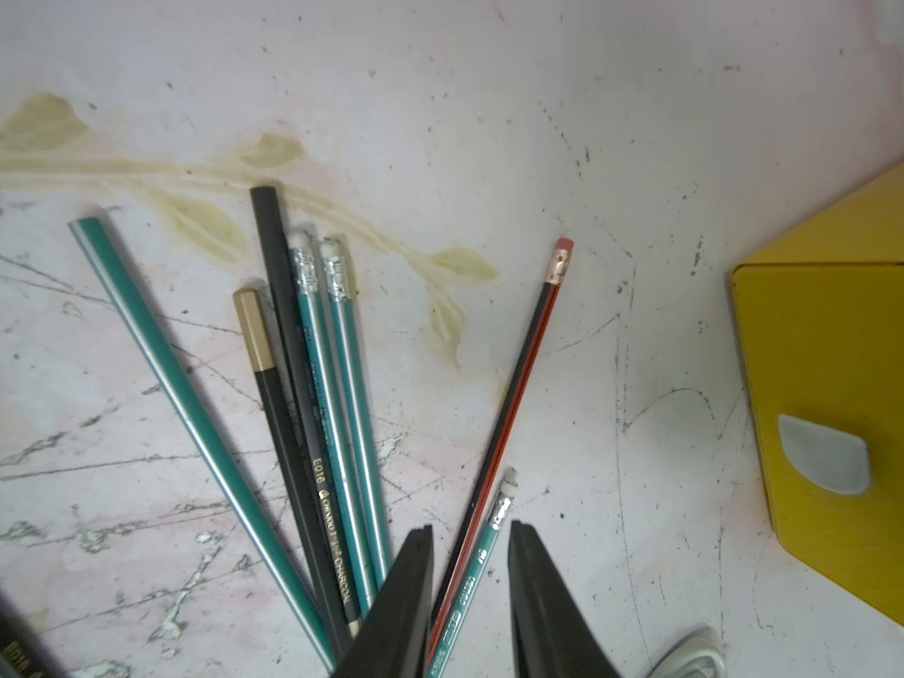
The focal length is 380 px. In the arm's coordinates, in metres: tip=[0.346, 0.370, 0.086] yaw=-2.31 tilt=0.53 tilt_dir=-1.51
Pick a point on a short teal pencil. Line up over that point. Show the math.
Short teal pencil: pixel (493, 517)
Spot straight below the gripper: (410, 451)
Error right in the image ≈ 0.037 m
Error up in the image ≈ -0.033 m
Image right, in the arm's axes = (cos(yaw), sin(yaw)) = (cos(-2.31), sin(-2.31)) = (-0.674, -0.739)
Image up, in the arm's axes = (-sin(yaw), cos(yaw)) = (0.739, -0.674)
Move = error right × image right + error up × image up = 0.037 × (-0.674, -0.739) + (-0.033) × (0.739, -0.674) = (-0.049, -0.005) m
New position = tip + move = (0.346, 0.370) + (-0.049, -0.005) = (0.297, 0.365) m
Length of the move = √((-0.049)² + (-0.005)²) = 0.049 m
Already lined up (within 0.02 m)? 0.049 ≥ 0.02, so no
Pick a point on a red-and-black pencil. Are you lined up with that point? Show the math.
Red-and-black pencil: pixel (524, 381)
Spot straight below the gripper: (410, 451)
Error right in the image ≈ 0.049 m
Error up in the image ≈ 0.025 m
Image right, in the arm's axes = (cos(yaw), sin(yaw)) = (cos(-2.31), sin(-2.31)) = (-0.674, -0.739)
Image up, in the arm's axes = (-sin(yaw), cos(yaw)) = (0.739, -0.674)
Move = error right × image right + error up × image up = 0.049 × (-0.674, -0.739) + 0.025 × (0.739, -0.674) = (-0.015, -0.053) m
New position = tip + move = (0.346, 0.370) + (-0.015, -0.053) = (0.331, 0.317) m
Length of the move = √((-0.015)² + (-0.053)²) = 0.055 m
Lined up (within 0.02 m)? 0.055 ≥ 0.02, so no
